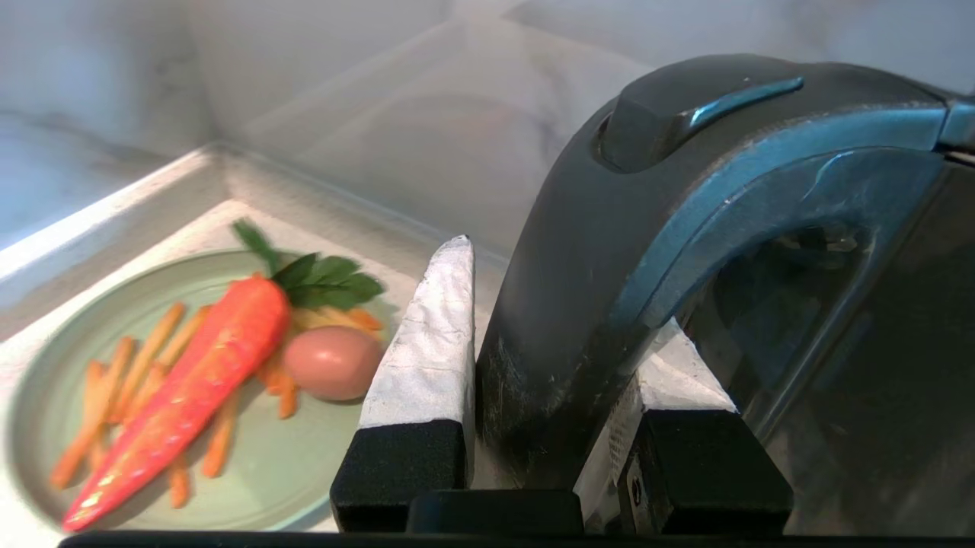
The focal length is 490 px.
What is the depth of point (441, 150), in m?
0.32
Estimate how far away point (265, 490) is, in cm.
26.5
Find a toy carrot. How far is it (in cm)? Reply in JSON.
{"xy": [190, 380], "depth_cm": 26.3}
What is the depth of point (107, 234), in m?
0.35
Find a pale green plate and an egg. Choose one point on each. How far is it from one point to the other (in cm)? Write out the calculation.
Pale green plate: at (305, 472), depth ≈ 27.4 cm
Egg: at (334, 362), depth ≈ 29.1 cm
Difference across the image ≈ 6.0 cm
Depth difference = 29.1 - 27.4 = 1.7 cm
Distance = √(difference across the image² + depth difference²) = √(6.0² + 1.7²) = 6.2 cm
